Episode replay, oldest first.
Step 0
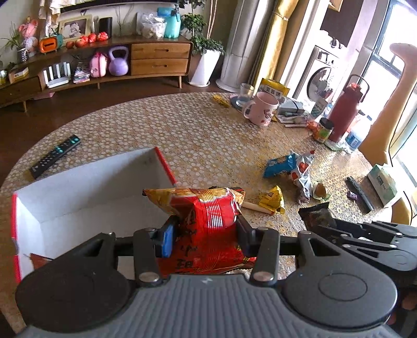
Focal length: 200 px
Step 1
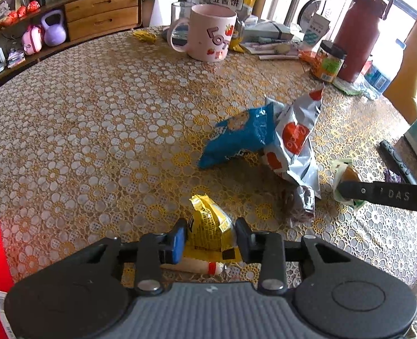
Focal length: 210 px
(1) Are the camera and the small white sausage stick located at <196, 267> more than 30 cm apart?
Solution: no
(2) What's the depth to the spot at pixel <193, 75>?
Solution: 32.7 cm
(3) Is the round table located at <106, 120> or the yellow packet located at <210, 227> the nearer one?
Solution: the yellow packet
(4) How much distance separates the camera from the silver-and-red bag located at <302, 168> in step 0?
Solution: 43.6 cm
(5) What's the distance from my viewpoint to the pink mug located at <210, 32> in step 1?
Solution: 30.3 cm
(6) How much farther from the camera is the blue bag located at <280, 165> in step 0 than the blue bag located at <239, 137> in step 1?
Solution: 26.4 cm
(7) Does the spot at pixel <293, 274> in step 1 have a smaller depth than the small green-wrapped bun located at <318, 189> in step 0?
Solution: yes
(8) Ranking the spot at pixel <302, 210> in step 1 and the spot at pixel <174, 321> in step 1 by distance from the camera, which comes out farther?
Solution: the spot at pixel <302, 210> in step 1
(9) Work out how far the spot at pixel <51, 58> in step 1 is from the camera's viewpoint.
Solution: 33.6 cm
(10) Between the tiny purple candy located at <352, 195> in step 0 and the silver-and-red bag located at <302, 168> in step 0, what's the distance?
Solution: 25.8 cm
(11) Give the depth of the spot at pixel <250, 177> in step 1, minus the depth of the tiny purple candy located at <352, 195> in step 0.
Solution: -26.6 cm
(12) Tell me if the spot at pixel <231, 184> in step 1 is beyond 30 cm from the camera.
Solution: no
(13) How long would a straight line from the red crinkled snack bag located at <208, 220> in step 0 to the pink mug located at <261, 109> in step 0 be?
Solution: 55.5 cm
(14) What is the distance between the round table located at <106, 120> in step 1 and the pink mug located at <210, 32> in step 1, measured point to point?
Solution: 22.1 cm
